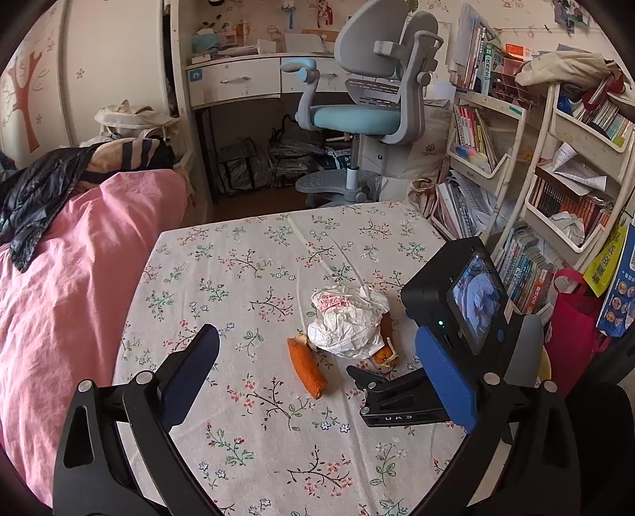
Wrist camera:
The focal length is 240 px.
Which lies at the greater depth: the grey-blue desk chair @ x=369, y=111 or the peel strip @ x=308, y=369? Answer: the grey-blue desk chair
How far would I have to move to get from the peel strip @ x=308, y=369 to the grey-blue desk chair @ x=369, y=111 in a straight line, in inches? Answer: 28.0 in
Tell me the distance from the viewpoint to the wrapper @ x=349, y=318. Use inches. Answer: 9.3 in
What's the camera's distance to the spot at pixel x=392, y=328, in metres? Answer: 0.264 m
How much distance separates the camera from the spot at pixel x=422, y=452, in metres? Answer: 0.155 m
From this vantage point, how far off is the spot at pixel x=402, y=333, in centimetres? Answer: 25.9 cm
